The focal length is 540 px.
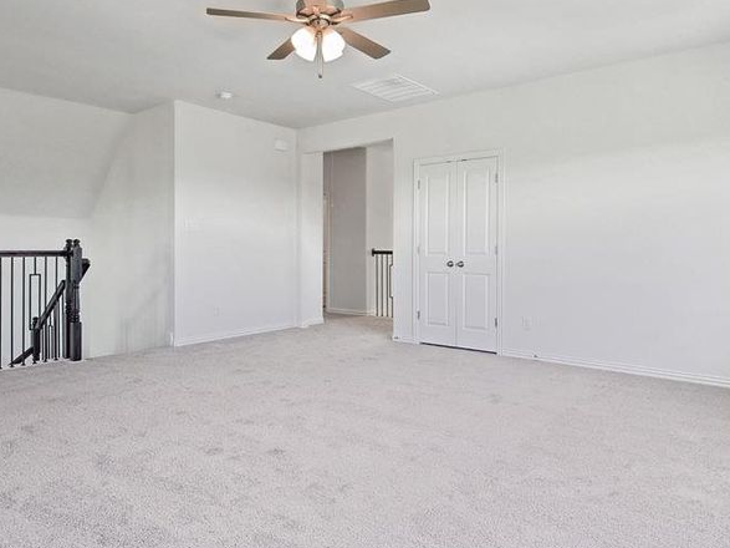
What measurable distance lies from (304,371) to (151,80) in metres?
3.20

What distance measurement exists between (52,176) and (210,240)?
2362mm

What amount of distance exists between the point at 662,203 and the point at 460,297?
7.00 feet

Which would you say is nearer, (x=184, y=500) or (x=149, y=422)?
(x=184, y=500)

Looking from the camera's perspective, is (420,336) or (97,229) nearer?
(420,336)

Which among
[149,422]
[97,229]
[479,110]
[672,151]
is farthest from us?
[97,229]

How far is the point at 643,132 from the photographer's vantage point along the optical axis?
481 centimetres

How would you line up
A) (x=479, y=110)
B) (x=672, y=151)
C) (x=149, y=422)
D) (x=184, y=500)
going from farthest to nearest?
(x=479, y=110) > (x=672, y=151) > (x=149, y=422) > (x=184, y=500)

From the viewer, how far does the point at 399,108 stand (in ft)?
20.7

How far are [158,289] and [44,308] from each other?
2193 mm

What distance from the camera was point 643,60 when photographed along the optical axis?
188 inches

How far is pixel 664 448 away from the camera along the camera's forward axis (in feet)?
10.4

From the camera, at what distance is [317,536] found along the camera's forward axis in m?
2.14

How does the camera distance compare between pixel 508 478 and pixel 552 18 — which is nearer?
pixel 508 478

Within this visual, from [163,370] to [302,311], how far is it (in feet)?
9.41

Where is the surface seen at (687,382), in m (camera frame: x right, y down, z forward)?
(2.65, 0.89, 4.64)

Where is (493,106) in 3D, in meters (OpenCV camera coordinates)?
(1.33, -1.76, 5.66)

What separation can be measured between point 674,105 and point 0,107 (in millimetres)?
6641

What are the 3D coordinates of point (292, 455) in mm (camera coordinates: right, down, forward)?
(-395, 971, 2925)

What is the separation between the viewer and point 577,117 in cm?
515

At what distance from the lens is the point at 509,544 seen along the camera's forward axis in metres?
2.13

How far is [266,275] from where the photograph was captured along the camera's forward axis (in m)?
7.06

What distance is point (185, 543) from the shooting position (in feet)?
6.74
